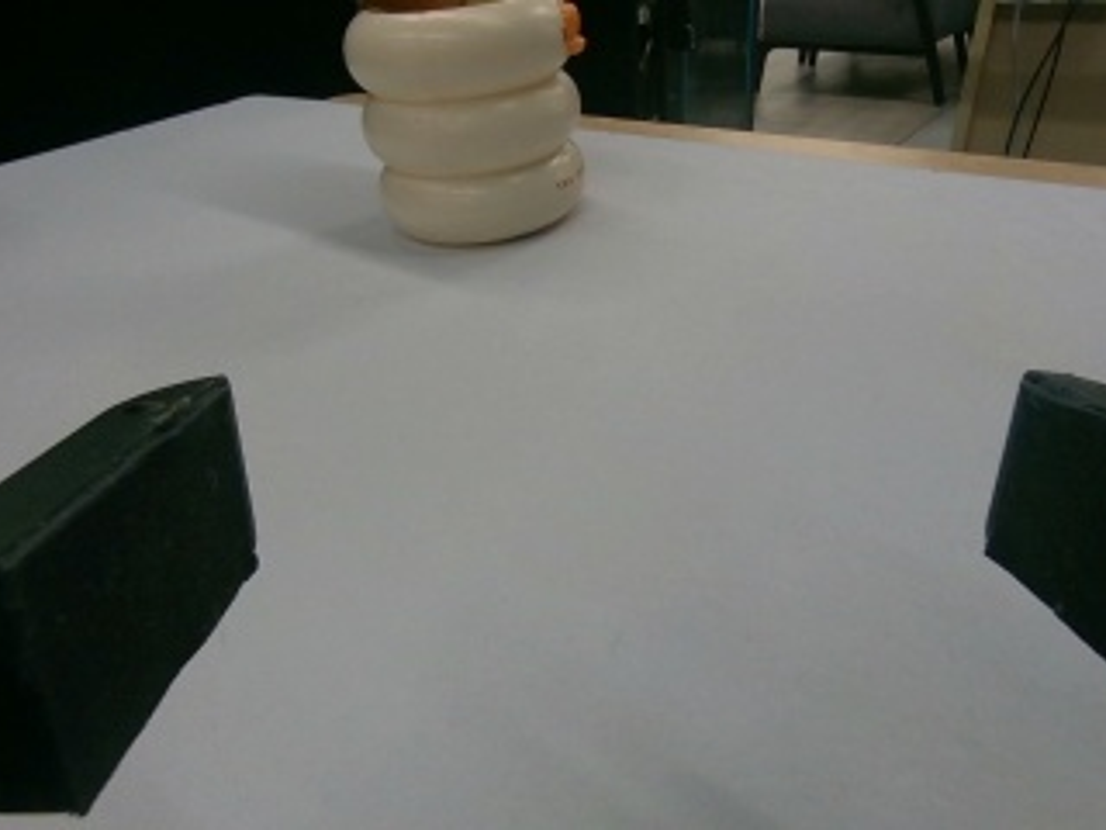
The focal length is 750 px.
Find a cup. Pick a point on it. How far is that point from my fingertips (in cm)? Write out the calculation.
Where the fingertips would meet: at (624, 458), depth ≈ 11.2 cm
Cup: at (468, 122), depth ≈ 31.9 cm
Ahead = object depth - fingertip depth = 31.9 - 11.2 = 20.7 cm
Right of the fingertips ≈ -5.0 cm
Down from the fingertips ≈ -13.0 cm
Total distance = √(ahead² + right² + down²) = √(20.7² + (-5.0)² + (-13.0)²) = 24.9 cm
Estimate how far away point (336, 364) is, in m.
0.275
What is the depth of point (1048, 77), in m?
1.254
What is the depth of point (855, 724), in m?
0.144
